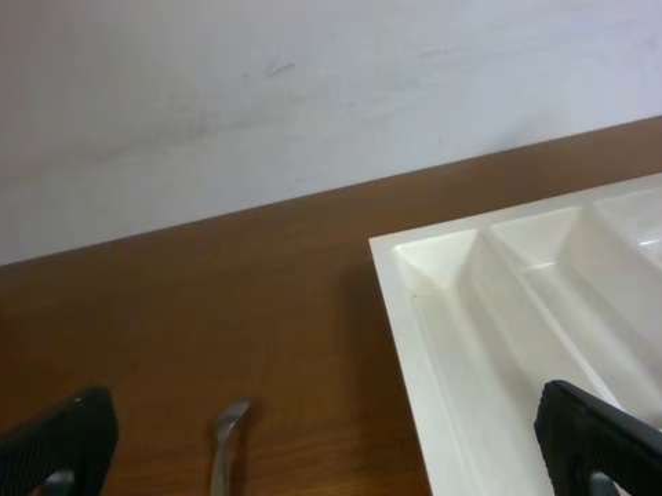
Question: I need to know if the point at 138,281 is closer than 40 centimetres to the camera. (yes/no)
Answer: No.

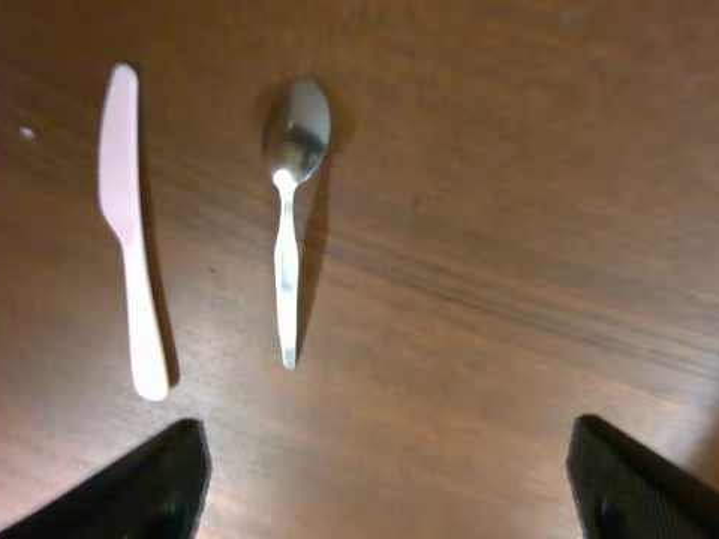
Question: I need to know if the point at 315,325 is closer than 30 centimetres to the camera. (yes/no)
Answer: Yes.

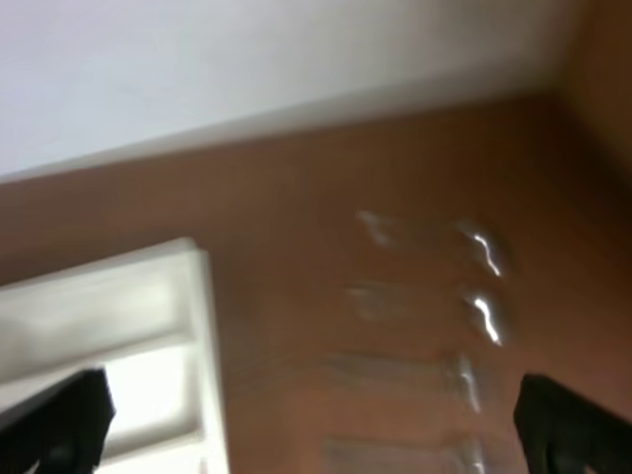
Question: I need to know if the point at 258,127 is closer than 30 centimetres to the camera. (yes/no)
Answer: No.

